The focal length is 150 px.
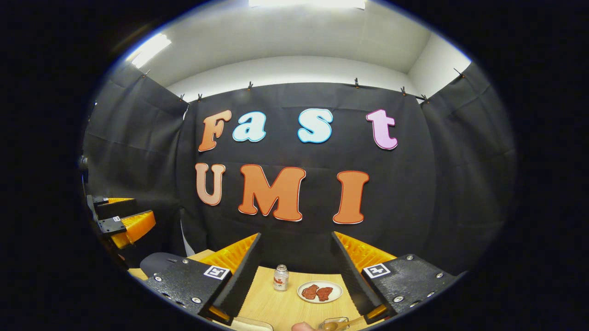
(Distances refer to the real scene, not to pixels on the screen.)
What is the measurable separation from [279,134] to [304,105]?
0.814ft

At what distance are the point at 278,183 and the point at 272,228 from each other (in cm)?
27.0

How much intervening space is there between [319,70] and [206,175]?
137.6cm

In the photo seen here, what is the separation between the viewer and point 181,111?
85.7cm

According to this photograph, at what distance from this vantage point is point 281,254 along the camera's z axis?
0.662 metres

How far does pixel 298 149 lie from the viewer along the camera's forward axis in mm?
729

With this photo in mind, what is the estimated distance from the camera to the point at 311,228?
65.9 centimetres

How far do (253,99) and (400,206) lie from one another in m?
1.120

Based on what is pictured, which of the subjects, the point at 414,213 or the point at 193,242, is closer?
the point at 414,213

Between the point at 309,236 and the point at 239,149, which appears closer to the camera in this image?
the point at 309,236

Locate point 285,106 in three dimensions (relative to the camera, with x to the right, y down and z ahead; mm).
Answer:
(-55, -410, 789)

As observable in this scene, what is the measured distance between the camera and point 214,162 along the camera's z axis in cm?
80.0

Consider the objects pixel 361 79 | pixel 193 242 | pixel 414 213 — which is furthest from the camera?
pixel 361 79

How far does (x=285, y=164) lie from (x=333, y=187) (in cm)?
26.8

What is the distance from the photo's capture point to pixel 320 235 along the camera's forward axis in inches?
25.40

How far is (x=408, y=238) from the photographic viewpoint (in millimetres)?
551

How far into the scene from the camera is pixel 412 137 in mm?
661

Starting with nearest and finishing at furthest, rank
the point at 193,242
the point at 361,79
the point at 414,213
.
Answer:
the point at 414,213 < the point at 193,242 < the point at 361,79

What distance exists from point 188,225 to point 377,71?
2.305 metres

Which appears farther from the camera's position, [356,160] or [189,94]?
[189,94]

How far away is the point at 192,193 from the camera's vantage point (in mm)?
805

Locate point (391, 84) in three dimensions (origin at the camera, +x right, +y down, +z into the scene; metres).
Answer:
(0.962, -0.960, 0.999)

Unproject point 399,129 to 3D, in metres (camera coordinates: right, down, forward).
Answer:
(0.611, -0.265, 0.685)
